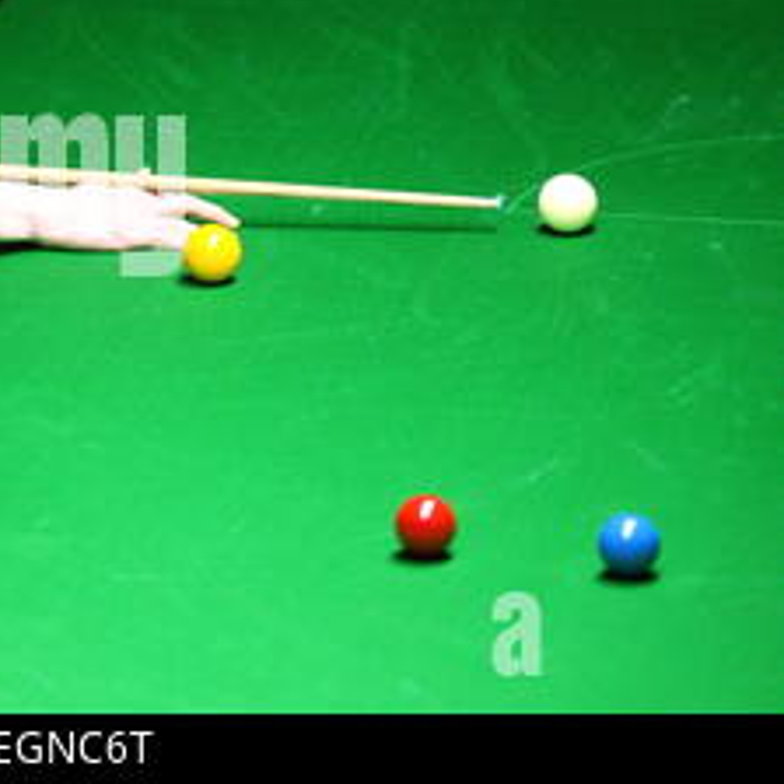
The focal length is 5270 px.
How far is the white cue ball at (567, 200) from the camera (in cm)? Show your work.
Endpoints: (536, 203), (599, 203)
Real size: about 6.7 cm
Size in the image = 599 - 536 = 63 px
Distance = focal length * real size / size in the image = 5270 * 6.7 / 63 = 560.5 cm
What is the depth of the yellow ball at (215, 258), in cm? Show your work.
Endpoints: (180, 253), (243, 253)
Real size: about 6.4 cm
Size in the image = 243 - 180 = 63 px
Distance = focal length * real size / size in the image = 5270 * 6.4 / 63 = 535.4 cm
